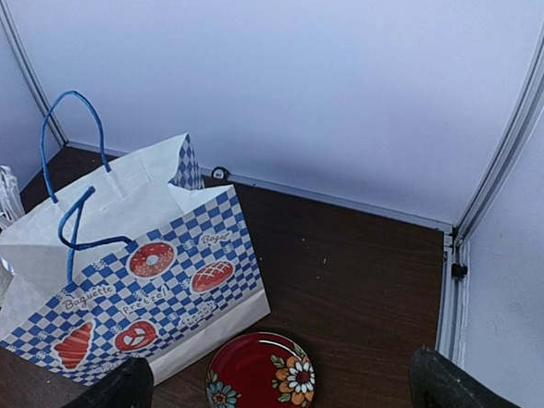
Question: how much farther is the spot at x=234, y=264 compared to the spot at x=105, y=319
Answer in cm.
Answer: 8.1

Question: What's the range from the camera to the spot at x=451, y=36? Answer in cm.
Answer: 34.5

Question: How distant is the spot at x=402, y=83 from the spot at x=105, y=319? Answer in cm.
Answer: 50.0

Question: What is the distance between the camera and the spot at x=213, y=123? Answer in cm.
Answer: 63.4

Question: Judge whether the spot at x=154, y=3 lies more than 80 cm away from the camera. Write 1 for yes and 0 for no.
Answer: 0

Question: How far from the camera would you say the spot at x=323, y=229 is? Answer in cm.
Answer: 58.6

